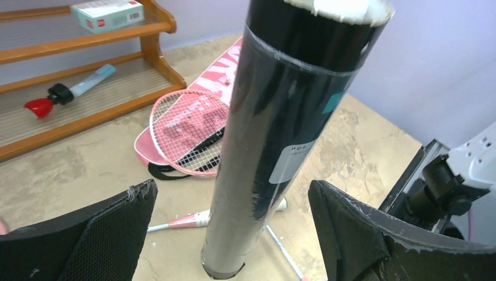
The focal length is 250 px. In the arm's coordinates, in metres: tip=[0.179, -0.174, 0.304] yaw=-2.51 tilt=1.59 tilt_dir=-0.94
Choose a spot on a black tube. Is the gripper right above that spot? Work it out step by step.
Black tube: at (300, 61)
Spot straight below the gripper: below the picture
Gap right in the picture ≈ 0.015 m
Gap up in the picture ≈ 0.019 m
Picture right, in the arm's axes = (cos(yaw), sin(yaw)) = (cos(-2.51), sin(-2.51)) = (-0.807, -0.590)
Picture up, in the arm's axes = (-sin(yaw), cos(yaw)) = (0.590, -0.807)
Move = gap right × picture right + gap up × picture up = 0.015 × (-0.807, -0.590) + 0.019 × (0.590, -0.807) = (-0.001, -0.024) m
New position = tip + move = (0.179, -0.174) + (-0.001, -0.024) = (0.178, -0.198) m
Length of the move = √((-0.001)² + (-0.024)²) = 0.024 m
Lined up (within 0.02 m)? 0.024 ≥ 0.02, so no
